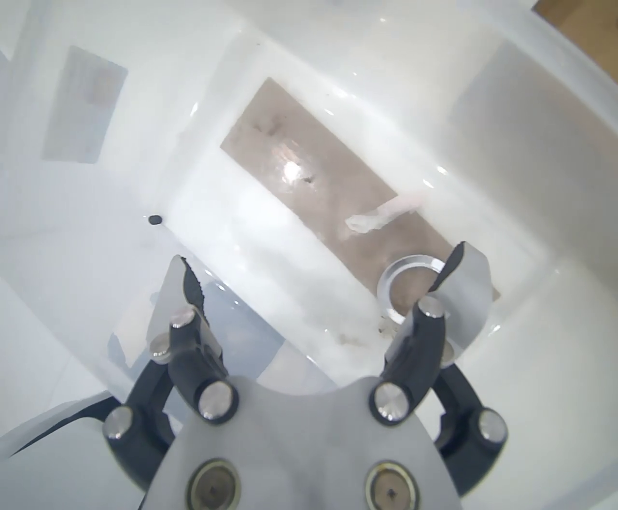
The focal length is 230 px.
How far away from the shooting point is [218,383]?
2.32 inches

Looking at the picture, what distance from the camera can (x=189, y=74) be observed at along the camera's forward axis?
6.35 inches

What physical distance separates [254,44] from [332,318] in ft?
0.661

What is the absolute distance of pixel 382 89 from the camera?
14.0 centimetres

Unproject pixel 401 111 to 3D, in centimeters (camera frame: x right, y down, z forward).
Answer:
(5.8, -8.3, 14.1)

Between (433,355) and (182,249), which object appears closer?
(433,355)

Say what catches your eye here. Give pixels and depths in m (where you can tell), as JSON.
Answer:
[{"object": "metal ring", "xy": [389, 283]}, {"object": "clear bin", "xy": [531, 120]}, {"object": "pale scrap", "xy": [382, 216], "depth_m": 0.155}]

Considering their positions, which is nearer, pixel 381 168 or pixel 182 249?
pixel 381 168

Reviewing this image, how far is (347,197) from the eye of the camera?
0.157 meters

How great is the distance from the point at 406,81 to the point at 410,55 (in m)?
0.016

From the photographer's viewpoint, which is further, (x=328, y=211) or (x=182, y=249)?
(x=182, y=249)

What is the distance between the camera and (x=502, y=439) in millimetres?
58

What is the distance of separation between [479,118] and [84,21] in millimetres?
322

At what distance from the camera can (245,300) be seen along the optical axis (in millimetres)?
187

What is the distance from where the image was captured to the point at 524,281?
14.4 cm

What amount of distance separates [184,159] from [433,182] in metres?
0.179

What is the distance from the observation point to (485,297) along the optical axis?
0.082 metres

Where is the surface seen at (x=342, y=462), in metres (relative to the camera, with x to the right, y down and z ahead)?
(0.007, 0.047, 0.047)
